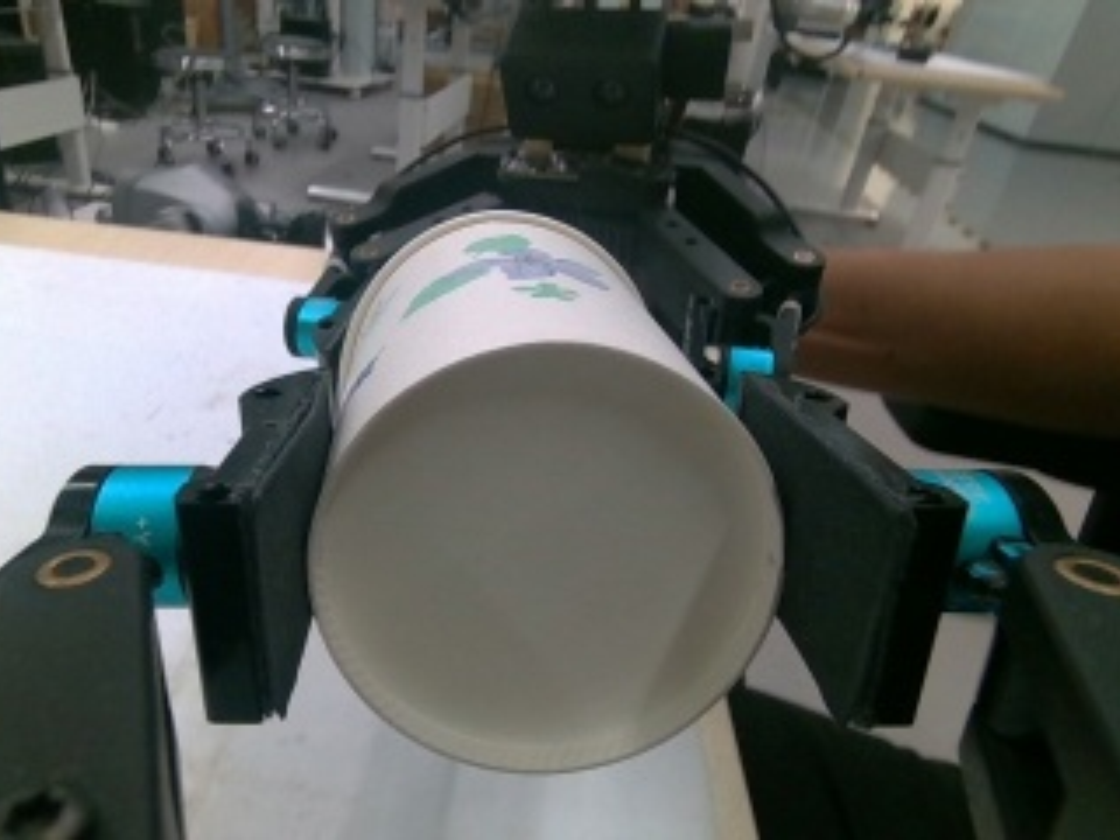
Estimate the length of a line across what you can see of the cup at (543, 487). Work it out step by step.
Actual size ~ 5.1 cm
Edges: (333, 649), (694, 372)
Size in the image = sqrt((694 - 333)**2 + (649 - 372)**2) = 455 px
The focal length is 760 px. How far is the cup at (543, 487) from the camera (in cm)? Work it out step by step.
Distance from the camera = focal length * actual size / size in the image = 760 * 5.1 / 455 = 8.5 cm
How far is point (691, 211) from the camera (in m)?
0.216
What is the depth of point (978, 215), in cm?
322.5
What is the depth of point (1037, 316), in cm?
29.3
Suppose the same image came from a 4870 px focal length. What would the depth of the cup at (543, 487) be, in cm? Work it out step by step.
Distance from the camera = focal length * actual size / size in the image = 4870 * 5.1 / 455 = 54.6 cm
